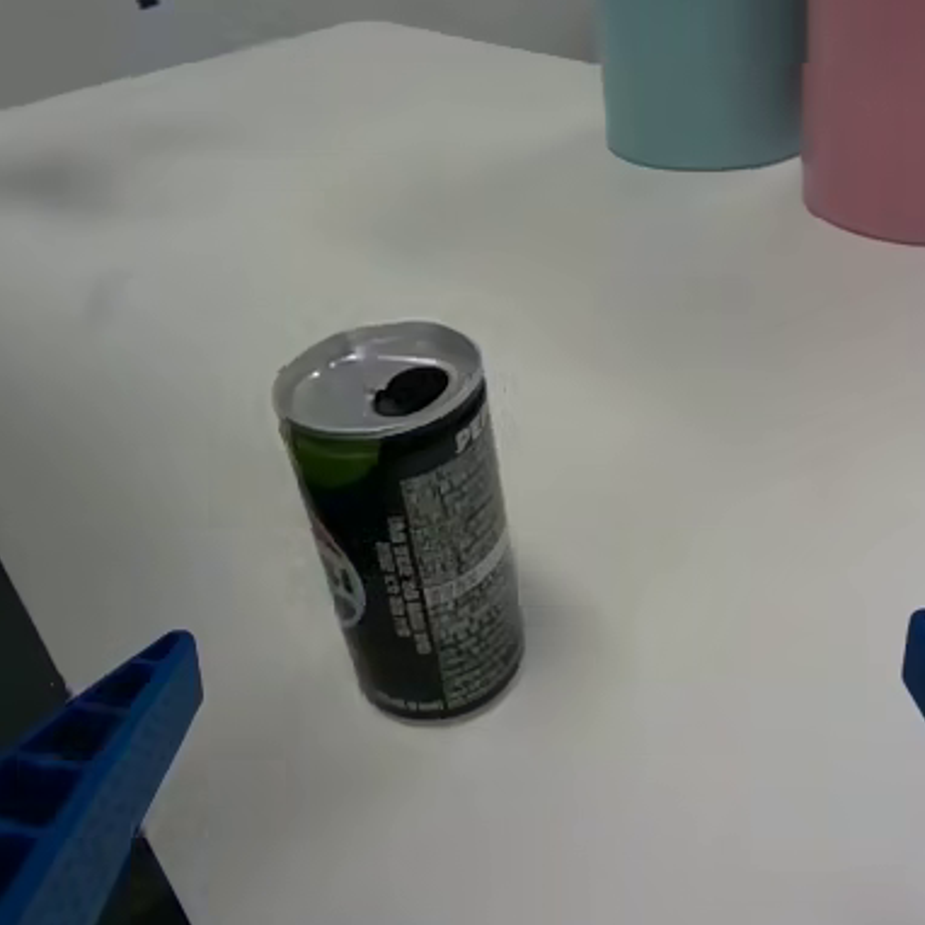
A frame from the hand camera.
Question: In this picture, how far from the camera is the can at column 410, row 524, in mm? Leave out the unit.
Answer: 232

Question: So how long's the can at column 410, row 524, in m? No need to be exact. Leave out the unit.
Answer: 0.11

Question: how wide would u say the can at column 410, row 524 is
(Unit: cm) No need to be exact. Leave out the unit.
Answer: 5

